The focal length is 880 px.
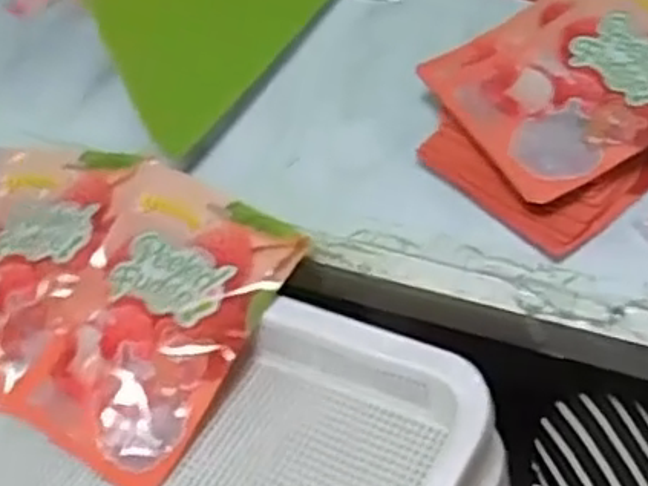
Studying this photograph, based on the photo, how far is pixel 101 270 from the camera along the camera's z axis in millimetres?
706

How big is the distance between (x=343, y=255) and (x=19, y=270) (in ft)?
0.82

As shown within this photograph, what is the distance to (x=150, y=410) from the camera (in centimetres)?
64.9

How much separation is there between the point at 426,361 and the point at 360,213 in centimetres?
17.0

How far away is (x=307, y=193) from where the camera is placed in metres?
0.72

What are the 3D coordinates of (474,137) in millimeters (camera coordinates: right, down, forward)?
(118, -83, 686)

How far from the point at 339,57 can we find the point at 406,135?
0.11 meters

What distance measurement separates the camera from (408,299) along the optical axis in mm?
670

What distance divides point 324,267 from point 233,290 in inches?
2.75

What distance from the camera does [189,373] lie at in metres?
0.65

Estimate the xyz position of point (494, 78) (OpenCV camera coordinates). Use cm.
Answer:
(14.1, -13.6, 71.8)

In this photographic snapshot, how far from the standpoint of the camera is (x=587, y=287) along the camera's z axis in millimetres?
618

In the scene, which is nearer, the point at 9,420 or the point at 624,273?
the point at 624,273

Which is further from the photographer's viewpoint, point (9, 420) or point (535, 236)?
point (9, 420)

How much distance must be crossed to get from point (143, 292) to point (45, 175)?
0.595 feet

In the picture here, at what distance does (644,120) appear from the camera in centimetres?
65.0

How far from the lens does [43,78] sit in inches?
37.77

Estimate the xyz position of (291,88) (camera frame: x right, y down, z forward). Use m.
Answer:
(-0.025, -0.136, 0.792)

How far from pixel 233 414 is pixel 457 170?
0.25 m

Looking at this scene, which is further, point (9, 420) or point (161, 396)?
point (9, 420)

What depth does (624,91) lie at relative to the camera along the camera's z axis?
0.67 m
